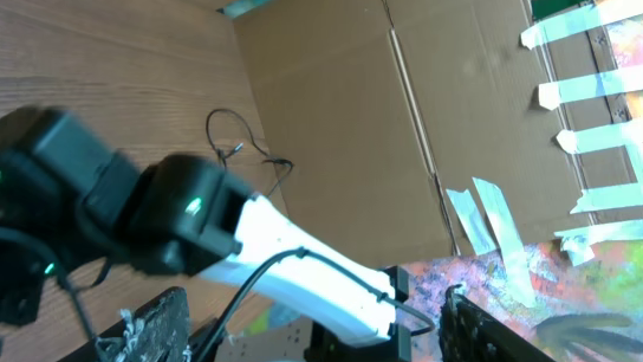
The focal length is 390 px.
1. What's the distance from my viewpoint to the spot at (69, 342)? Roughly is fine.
~53 centimeters
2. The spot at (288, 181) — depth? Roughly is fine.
~115 centimeters
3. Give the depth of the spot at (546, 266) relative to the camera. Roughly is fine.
~93 centimeters
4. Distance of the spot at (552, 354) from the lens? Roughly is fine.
~95 centimeters
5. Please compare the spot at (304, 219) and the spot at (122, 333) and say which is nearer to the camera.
the spot at (122, 333)
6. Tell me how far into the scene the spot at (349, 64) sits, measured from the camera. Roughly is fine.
~103 centimeters
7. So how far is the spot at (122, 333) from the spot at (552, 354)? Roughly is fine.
~115 centimeters
